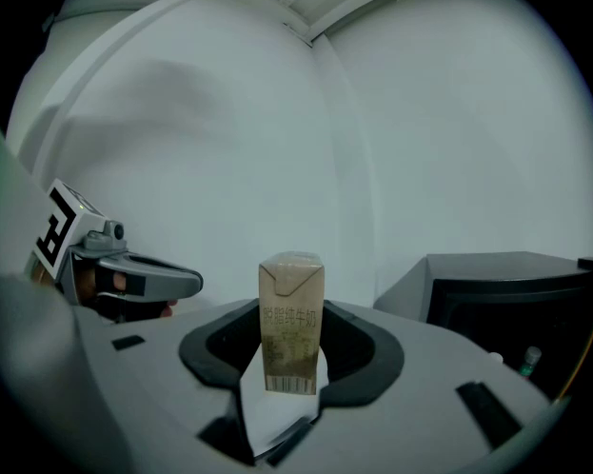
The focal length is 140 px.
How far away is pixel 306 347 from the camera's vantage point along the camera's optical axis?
78mm

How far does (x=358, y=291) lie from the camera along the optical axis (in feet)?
1.728

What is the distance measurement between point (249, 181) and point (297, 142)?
26.4 cm

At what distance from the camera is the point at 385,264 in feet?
1.691

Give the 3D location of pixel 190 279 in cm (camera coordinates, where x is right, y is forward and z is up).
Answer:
(-10.6, 12.3, -4.4)

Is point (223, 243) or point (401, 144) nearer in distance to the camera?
point (223, 243)

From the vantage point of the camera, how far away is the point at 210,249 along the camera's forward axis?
28.4cm

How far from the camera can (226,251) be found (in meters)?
0.309

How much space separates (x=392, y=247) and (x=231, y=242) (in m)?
0.548

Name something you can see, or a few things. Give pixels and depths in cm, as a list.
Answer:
- upright carton (291,321): 7.8 cm

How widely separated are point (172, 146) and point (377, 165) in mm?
667

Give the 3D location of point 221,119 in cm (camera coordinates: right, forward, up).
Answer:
(-19.4, 28.0, 30.5)

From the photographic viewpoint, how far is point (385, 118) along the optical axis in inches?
17.47

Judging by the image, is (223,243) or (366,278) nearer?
(223,243)

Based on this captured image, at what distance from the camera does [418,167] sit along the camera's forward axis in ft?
1.305

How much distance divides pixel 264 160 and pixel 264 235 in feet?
0.710

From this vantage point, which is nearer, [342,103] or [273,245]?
[273,245]

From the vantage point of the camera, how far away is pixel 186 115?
0.220 meters
